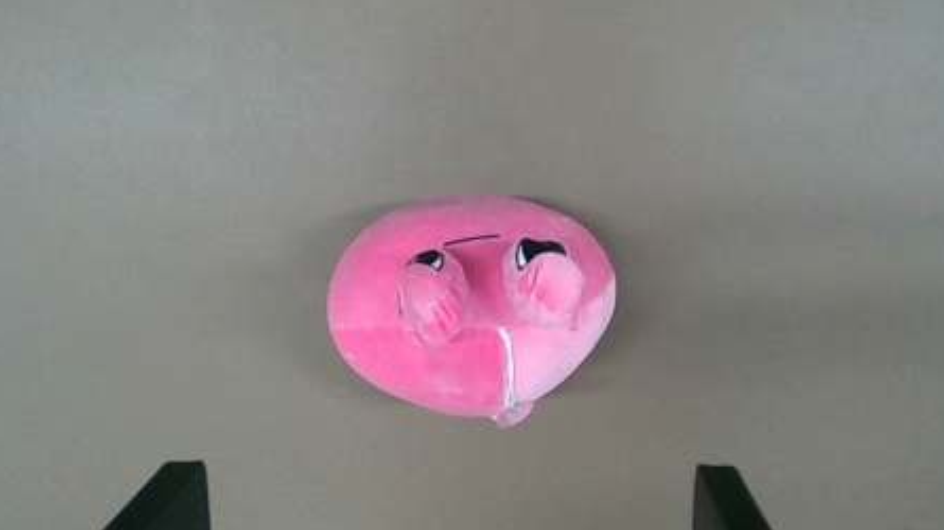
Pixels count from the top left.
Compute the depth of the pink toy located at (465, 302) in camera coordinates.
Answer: 45.0 cm
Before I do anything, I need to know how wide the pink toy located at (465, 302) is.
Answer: 17.0 cm
